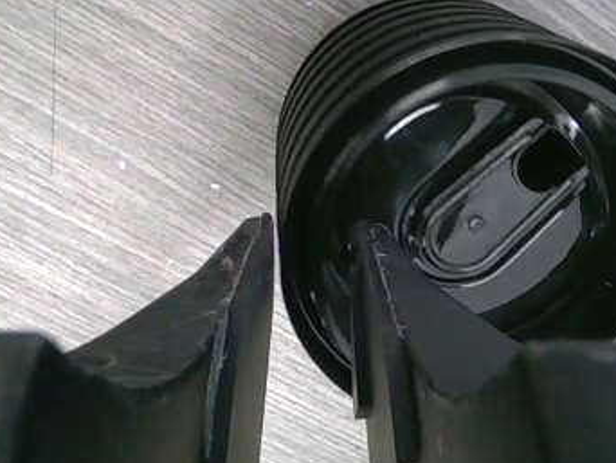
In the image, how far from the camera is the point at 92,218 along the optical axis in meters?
0.225

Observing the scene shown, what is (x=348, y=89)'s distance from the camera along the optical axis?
5.79 inches

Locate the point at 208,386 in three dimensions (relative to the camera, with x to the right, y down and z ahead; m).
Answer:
(-0.010, 0.015, 0.070)

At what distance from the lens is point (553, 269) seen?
0.168m

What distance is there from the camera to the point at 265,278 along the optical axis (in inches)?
4.75

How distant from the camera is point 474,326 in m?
0.091

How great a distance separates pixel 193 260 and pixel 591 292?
0.124 metres

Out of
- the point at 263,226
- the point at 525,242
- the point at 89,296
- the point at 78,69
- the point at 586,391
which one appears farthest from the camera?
the point at 89,296

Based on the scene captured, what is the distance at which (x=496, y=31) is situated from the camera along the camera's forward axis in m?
0.139

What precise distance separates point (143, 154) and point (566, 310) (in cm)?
13.2

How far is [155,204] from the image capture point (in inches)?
8.90

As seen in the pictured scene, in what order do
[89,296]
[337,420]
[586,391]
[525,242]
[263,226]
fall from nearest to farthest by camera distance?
[586,391]
[263,226]
[525,242]
[89,296]
[337,420]

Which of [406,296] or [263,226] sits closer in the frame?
[406,296]

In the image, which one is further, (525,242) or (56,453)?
(525,242)

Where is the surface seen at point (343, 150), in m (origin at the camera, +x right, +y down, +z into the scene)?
(0.007, -0.016, 0.141)

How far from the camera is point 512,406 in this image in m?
0.039

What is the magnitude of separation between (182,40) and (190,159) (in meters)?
0.037

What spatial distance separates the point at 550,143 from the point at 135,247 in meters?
0.134

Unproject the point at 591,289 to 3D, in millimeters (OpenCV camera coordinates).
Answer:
(67, 13, 166)

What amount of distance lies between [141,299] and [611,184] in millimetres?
149

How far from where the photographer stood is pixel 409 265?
116 millimetres

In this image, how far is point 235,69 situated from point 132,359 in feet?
0.498

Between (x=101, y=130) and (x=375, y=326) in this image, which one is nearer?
(x=375, y=326)
